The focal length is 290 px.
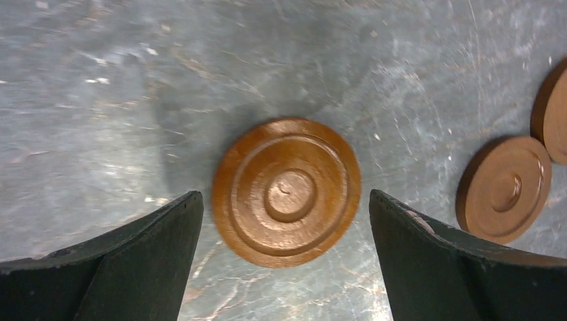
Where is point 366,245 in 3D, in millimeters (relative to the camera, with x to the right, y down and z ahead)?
(66, 71, 246)

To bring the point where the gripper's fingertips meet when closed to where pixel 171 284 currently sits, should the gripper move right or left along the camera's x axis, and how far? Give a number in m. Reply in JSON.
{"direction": "left", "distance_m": 0.042}

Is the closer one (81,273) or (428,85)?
(81,273)

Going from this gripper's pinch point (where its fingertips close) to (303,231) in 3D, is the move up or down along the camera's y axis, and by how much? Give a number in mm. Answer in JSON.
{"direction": "down", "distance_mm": 33}

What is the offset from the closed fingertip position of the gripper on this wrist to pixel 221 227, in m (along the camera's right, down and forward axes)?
(-0.042, 0.025, 0.043)

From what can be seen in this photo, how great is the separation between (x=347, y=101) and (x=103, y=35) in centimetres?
15.6

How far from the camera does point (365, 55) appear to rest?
20.6 centimetres

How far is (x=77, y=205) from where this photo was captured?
0.172 metres

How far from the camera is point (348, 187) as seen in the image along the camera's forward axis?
0.215 m

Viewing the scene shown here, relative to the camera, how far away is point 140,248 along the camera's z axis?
86mm

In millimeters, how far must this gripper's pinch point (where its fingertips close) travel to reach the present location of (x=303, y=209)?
67

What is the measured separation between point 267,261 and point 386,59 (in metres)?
0.171

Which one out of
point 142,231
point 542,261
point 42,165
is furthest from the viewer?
point 42,165

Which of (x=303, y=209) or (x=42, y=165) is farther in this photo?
(x=303, y=209)

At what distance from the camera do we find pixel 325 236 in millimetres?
220

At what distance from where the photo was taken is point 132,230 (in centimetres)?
9.3

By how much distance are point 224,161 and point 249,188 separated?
0.081ft

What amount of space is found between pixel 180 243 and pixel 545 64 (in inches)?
13.28

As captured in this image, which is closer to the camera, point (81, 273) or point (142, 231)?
point (81, 273)

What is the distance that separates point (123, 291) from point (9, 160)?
139 mm

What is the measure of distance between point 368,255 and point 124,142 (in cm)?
20.6

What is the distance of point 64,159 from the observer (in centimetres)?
16.4

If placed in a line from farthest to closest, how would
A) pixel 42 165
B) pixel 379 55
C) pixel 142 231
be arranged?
pixel 379 55, pixel 42 165, pixel 142 231

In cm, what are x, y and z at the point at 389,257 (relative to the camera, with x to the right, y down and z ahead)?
(4.2, 3.9, 11.8)

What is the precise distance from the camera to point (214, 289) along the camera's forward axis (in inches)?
8.36

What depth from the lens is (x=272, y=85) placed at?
0.626 ft

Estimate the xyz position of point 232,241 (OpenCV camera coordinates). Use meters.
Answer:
(-0.038, 0.055, 0.196)
